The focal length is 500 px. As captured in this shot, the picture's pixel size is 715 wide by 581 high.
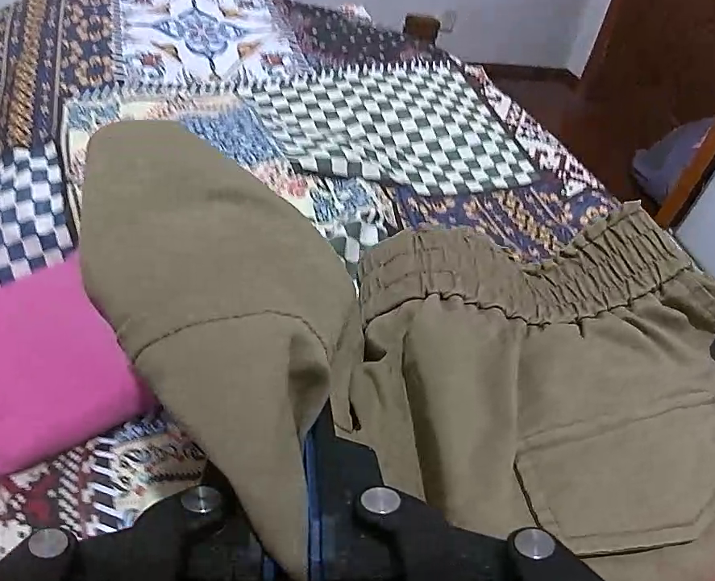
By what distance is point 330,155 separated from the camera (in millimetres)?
373

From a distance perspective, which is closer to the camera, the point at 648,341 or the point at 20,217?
the point at 648,341

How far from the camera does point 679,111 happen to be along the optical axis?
1662 mm

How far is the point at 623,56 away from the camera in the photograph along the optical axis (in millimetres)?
1819

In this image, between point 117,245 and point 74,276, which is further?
point 74,276

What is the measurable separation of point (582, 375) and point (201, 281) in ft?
0.503

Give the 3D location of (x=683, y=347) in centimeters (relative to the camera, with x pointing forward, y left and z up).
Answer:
(19.6, -15.6, -2.7)

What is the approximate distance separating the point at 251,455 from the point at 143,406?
171 millimetres

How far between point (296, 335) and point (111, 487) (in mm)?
161

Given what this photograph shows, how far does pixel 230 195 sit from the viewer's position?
0.384ft

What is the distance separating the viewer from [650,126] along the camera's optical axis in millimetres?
1820

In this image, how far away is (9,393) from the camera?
222 millimetres

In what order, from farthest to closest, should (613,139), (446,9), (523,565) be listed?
(613,139) → (446,9) → (523,565)

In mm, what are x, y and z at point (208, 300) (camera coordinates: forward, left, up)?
(93, 29, -2)

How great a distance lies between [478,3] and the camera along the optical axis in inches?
65.15

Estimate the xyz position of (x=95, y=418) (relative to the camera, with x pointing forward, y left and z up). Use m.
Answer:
(0.216, 0.128, -0.065)

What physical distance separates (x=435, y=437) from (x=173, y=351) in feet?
0.315

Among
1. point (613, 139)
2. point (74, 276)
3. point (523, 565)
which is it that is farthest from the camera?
point (613, 139)

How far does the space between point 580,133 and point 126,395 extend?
2.074m

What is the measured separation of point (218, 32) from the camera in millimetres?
509

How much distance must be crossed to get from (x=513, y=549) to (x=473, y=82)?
22.33 inches

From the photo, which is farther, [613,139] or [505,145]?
[613,139]

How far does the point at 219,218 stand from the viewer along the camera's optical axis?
11.1 centimetres
